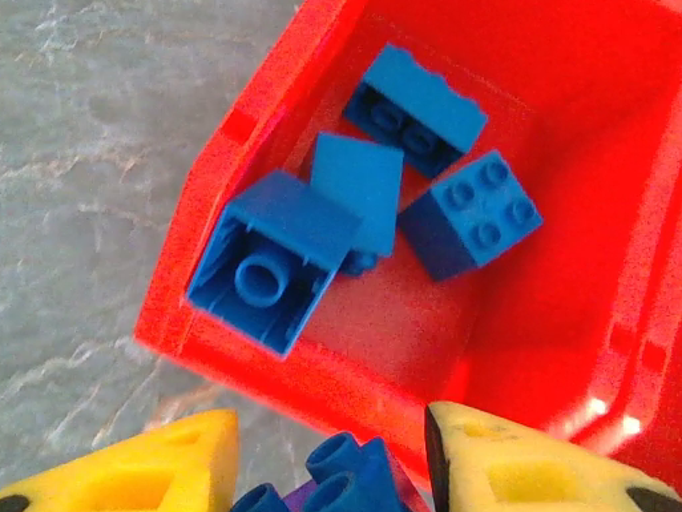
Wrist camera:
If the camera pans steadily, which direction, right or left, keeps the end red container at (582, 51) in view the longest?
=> Right
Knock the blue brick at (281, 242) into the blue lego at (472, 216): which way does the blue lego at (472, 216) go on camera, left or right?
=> Right
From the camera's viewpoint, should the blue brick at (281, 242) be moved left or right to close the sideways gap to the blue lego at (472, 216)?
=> Right
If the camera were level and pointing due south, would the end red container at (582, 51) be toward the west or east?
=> West
